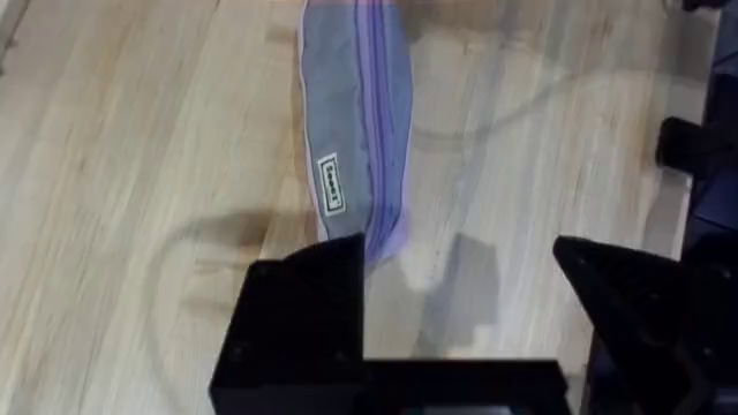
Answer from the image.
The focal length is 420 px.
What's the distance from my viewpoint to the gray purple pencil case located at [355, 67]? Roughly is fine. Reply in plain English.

The z-distance from the camera to the gray purple pencil case located at [355, 67] is 11 inches.

